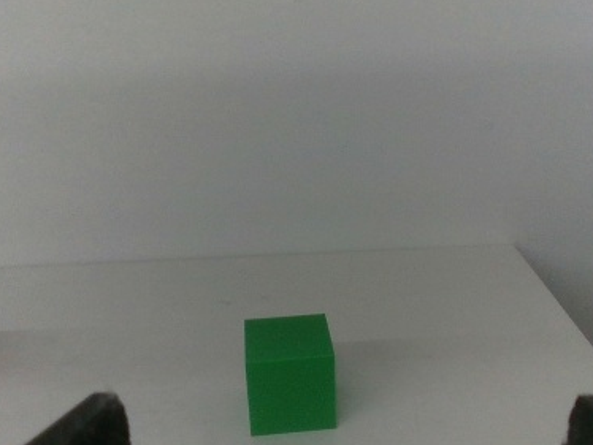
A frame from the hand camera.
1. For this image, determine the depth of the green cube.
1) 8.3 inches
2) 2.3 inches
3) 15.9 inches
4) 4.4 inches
3
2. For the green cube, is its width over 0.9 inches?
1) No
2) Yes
2
